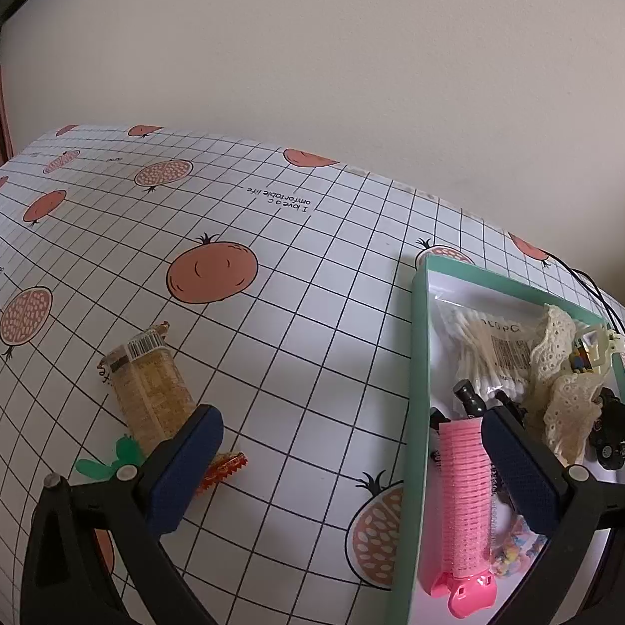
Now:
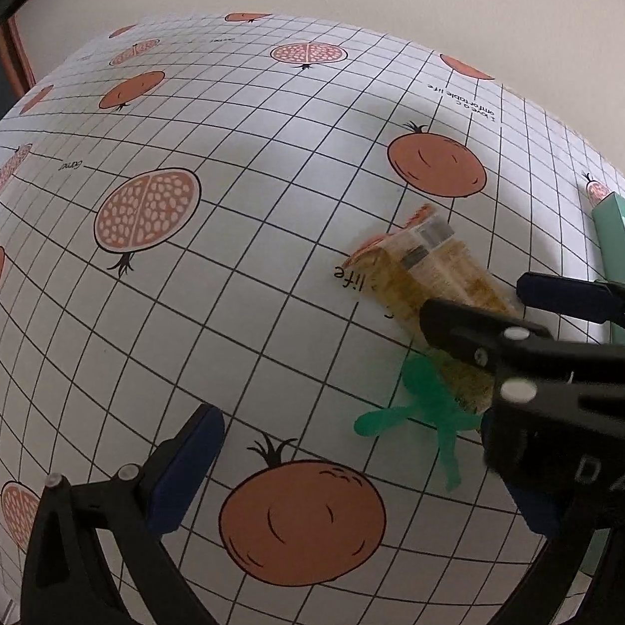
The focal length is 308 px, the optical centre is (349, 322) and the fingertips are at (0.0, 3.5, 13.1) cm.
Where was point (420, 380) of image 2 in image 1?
[125, 453]
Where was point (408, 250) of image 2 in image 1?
[116, 358]
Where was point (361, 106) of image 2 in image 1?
[170, 226]
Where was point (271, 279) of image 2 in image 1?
[69, 374]
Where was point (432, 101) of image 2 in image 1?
[240, 206]
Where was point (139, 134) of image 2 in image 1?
[35, 254]
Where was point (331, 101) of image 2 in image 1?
[150, 224]
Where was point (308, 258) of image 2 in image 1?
[88, 360]
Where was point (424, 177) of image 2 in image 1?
[189, 288]
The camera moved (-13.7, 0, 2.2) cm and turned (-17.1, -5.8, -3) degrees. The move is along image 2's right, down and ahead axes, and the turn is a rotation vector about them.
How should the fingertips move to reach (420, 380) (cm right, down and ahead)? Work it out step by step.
Match in image 1: (125, 453)
Lens distortion: too large to triangulate
Depth by eye ~ 13.0 cm
Right of the camera = (x - centre x) * depth / focal length = (420 - 349) * 13.0 / 308 = 3.0 cm
Down from the camera = (y - centre y) * depth / focal length = (380 - 322) * 13.0 / 308 = 2.4 cm
Offset = (right, down, depth) - fingertips = (3.0, 2.4, 13.0) - (0.0, 3.5, 13.1) = (3.0, -1.1, -0.1) cm
Between the fingers? maybe
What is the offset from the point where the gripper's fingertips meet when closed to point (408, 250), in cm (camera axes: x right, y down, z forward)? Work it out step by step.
Match in image 1: (116, 358)
Lens distortion: too large to triangulate
Depth by eye ~ 12.1 cm
Right of the camera = (x - centre x) * depth / focal length = (408 - 349) * 12.1 / 308 = 2.3 cm
Down from the camera = (y - centre y) * depth / focal length = (250 - 322) * 12.1 / 308 = -2.8 cm
Offset = (right, down, depth) - fingertips = (2.3, -2.8, 12.1) - (0.0, 3.5, 13.1) = (2.3, -6.3, -1.0) cm
Between the fingers? no
